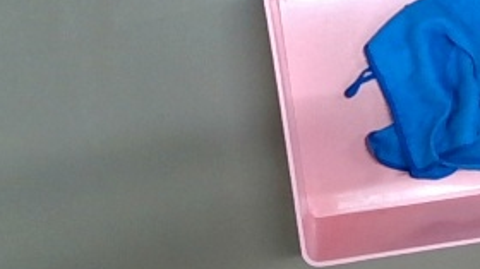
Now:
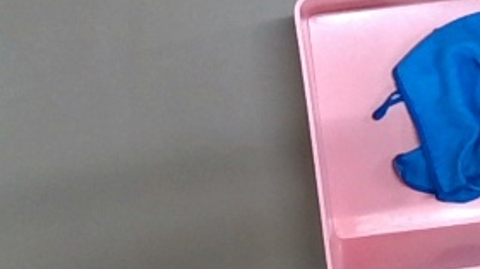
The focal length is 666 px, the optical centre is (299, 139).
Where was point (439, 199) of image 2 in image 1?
[413, 176]
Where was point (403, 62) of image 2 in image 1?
[375, 39]
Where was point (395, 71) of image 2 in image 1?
[366, 48]
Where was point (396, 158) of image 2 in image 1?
[369, 136]
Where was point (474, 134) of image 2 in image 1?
[446, 110]
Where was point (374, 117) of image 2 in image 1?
[346, 95]
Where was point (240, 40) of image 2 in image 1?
[210, 18]
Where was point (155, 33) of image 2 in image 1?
[122, 13]
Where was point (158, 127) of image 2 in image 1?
[128, 109]
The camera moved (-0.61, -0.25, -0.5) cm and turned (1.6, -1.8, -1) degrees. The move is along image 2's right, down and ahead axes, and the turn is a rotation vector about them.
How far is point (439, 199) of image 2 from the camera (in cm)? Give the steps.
Match in image 1: (413, 176)
Lens distortion: small
Without the rotation = (413, 176) rotated by (-1.6, 1.8, 1) degrees = (434, 197)
Disparity in x = 434 - 439 = -5 px, too small to triangulate
Depth by eye ≈ 61.5 cm
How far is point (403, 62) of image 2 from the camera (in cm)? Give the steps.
Match in image 1: (375, 39)
Lens distortion: small
Without the rotation = (375, 39) rotated by (-1.6, 1.8, 1) degrees = (398, 59)
Disparity in x = 398 - 403 = -5 px, too small to triangulate
Depth by eye ≈ 60.2 cm
